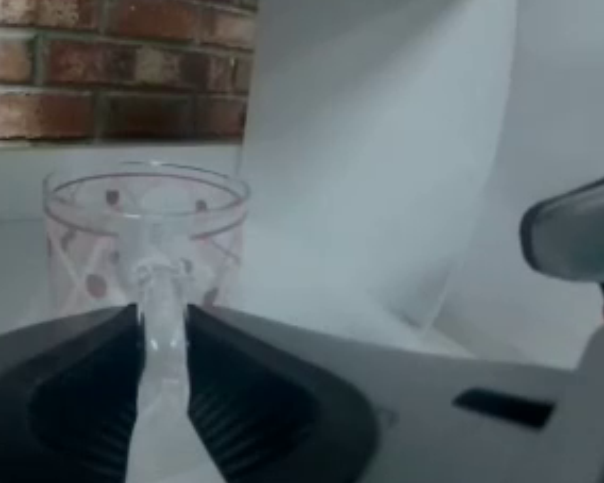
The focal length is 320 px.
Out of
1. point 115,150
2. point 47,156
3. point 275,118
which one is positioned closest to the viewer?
point 47,156

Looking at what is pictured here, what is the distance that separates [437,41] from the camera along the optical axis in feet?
0.613

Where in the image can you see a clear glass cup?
(143,230)

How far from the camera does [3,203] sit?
0.194 metres

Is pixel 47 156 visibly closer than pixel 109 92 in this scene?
Yes

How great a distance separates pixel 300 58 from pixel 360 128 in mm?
85

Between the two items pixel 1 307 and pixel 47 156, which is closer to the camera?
pixel 1 307

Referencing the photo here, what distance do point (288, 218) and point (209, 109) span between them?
0.188m

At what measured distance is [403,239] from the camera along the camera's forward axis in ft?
0.798

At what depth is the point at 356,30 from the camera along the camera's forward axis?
217 millimetres

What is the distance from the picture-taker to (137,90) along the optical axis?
0.977 ft

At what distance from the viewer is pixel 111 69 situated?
0.867 ft

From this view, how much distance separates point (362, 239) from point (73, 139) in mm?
303

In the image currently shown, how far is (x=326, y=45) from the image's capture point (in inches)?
9.37

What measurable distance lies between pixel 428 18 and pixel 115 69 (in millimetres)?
298

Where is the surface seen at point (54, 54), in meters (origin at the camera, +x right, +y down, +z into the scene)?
(-0.234, -0.180, 0.213)

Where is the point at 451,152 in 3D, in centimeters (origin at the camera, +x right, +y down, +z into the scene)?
(9.5, -5.0, 20.6)

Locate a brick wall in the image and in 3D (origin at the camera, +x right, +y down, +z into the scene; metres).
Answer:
(115, 56), at (-0.187, -0.195, 0.261)

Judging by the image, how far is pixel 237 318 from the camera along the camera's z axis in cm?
10.5
